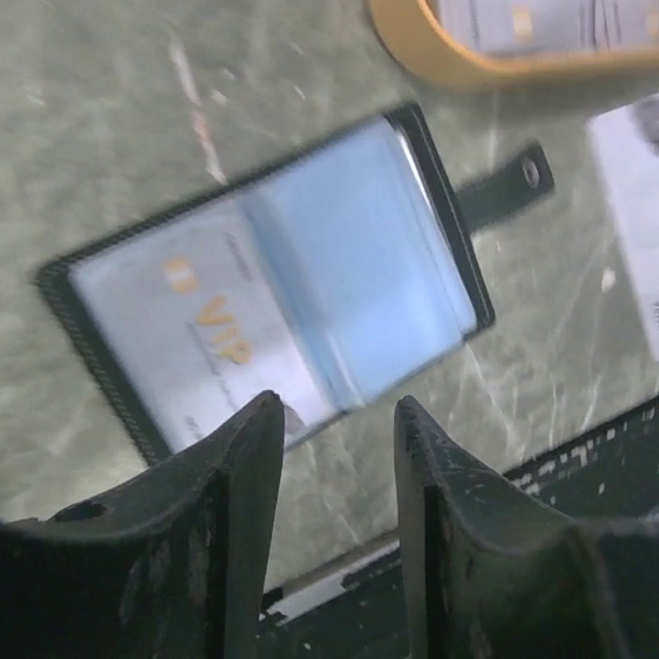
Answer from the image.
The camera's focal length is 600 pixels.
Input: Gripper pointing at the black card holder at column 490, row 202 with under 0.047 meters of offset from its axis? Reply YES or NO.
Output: NO
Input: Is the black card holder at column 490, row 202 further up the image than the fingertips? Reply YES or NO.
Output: YES.
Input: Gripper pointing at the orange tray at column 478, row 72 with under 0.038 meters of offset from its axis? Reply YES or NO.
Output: NO
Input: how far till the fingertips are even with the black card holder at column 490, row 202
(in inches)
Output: Around 5.1 inches forward.
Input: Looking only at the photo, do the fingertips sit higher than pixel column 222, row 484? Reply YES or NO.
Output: YES.
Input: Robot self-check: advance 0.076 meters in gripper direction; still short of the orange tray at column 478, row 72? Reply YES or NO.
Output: YES
